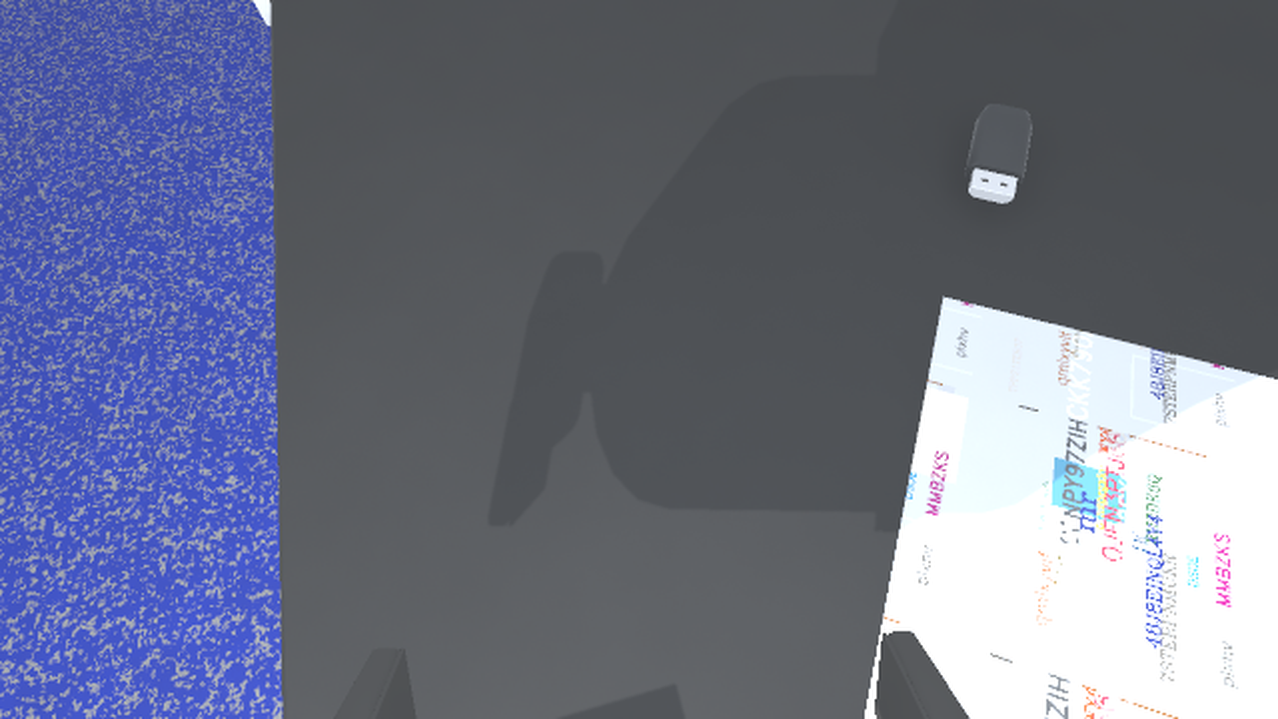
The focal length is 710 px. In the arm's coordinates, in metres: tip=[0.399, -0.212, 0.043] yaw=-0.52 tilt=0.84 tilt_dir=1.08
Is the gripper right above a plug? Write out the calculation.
Plug: at (999, 152)
Going straight down, the gripper lands at: (651, 695)
Error right in the picture ~ 0.126 m
Error up in the picture ~ 0.163 m
Picture right, in the arm's axes = (cos(yaw), sin(yaw)) = (cos(-0.52), sin(-0.52)) = (0.868, -0.497)
Picture up, in the arm's axes = (-sin(yaw), cos(yaw)) = (0.497, 0.868)
Move = error right * picture right + error up * picture up = 0.126 * (0.868, -0.497) + 0.163 * (0.497, 0.868) = (0.190, 0.079) m
Target = tip + move = (0.399, -0.212) + (0.190, 0.079) = (0.589, -0.133) m
Length of the move = sqrt(0.190**2 + 0.079**2) = 0.206 m
Lined up (within 0.02 m)? 0.206 >= 0.02, so no
